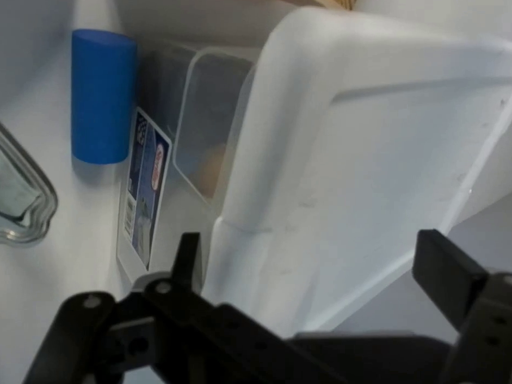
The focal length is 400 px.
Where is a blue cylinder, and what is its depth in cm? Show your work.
Position in the image: (103, 50)
Endpoints: (102, 164), (105, 31)
Size in the image = √((105 − 102)² + (164 − 31)²) = 133 px
Actual size ≈ 6.7 cm
Depth = focal length × actual size ÷ size in the image = 400 × 6.7 ÷ 133 = 20.2 cm
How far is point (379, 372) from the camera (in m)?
0.084
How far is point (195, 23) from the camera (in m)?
0.238
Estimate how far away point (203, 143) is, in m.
0.167
